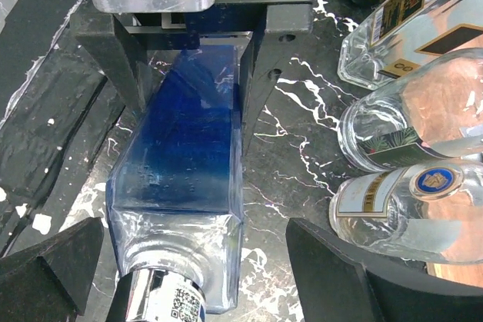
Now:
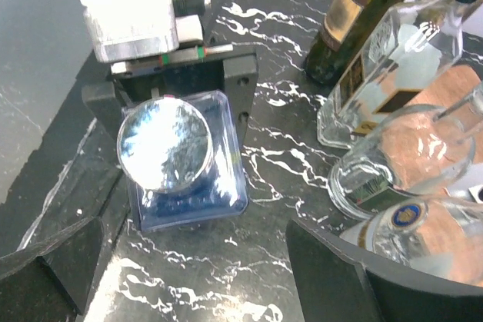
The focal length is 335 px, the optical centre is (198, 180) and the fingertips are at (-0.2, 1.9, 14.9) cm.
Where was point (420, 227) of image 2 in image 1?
[449, 196]
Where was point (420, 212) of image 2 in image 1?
[453, 180]
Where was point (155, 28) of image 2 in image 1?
out of view
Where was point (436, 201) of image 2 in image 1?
[473, 169]
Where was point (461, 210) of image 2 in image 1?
out of view
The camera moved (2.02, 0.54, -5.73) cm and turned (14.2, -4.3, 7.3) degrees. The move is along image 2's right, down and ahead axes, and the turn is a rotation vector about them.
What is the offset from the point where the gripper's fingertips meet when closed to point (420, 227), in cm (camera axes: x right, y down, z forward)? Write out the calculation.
Match in image 1: (449, 196)
Lens distortion: small
With the camera's turn undone = (449, 196) rotated by (-14.2, 4.3, -7.3) degrees = (506, 248)
Shift in x = 506 − 420 = 86 px
Pixels from centre = 506 − 198 = 308 px
Depth = (focal length × move right − pixels from centre × move ahead) ÷ shift = (335 × 2.02 − 308 × (-5.73)) ÷ 86 = (676.7 − (-1764.84)) ÷ 86 = 2441.54 ÷ 86 = 28.4 cm
Right of the camera ≈ 19.1 cm
Down from the camera ≈ 4.1 cm
From the fingertips = (right, down, depth) − fingertips = (19.1, 4.1, 28.4) − (-0.2, 1.9, 14.9) = (19.3, 2.2, 13.5) cm
Between the fingers? no
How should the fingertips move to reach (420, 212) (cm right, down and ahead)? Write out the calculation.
Match in image 1: (453, 180)
Lens distortion: small
With the camera's turn undone = (453, 180) rotated by (-14.2, 4.3, -7.3) degrees = (504, 230)
Shift in x = 504 − 420 = 84 px
Pixels from centre = 504 − 198 = 306 px
Depth = (focal length × move right − pixels from centre × move ahead) ÷ shift = (335 × 2.02 − 306 × (-5.73)) ÷ 84 = (676.7 − (-1753.38)) ÷ 84 = 2430.08 ÷ 84 = 28.9 cm
Right of the camera ≈ 19.4 cm
Down from the camera ≈ 2.8 cm
From the fingertips = (right, down, depth) − fingertips = (19.4, 2.8, 28.9) − (-0.2, 1.9, 14.9) = (19.6, 0.9, 14.0) cm
Between the fingers? no
